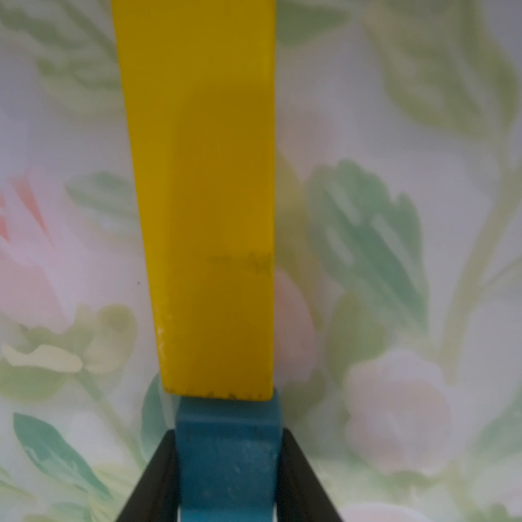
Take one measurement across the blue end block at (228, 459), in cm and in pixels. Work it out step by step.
Actual size ≈ 2.7 cm
Edges: (179, 462), (278, 456)
Size in the image = √((278 - 179)² + (462 - 456)²) = 99 px
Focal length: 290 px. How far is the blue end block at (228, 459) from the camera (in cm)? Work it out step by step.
Distance from the camera = focal length · actual size / size in the image = 290 · 2.7 / 99 = 7.9 cm
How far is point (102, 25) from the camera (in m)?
0.066
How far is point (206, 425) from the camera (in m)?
0.076
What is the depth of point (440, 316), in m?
0.079
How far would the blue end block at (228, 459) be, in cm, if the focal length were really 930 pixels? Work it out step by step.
Distance from the camera = focal length · actual size / size in the image = 930 · 2.7 / 99 = 25.4 cm
